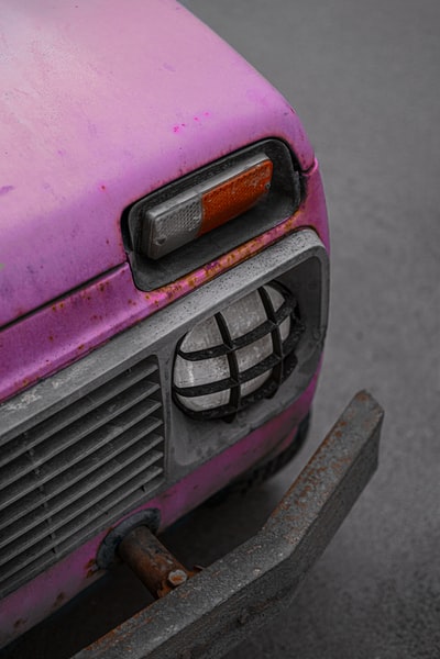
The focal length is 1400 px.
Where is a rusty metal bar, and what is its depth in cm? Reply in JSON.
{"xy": [152, 561], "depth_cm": 155.5}
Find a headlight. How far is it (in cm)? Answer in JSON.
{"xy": [238, 354], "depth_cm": 153.6}
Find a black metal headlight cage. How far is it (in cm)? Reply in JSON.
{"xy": [239, 377], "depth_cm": 153.6}
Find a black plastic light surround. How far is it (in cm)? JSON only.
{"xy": [224, 233], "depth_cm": 148.7}
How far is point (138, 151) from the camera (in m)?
1.40
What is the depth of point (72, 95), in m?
1.43
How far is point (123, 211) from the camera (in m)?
1.38
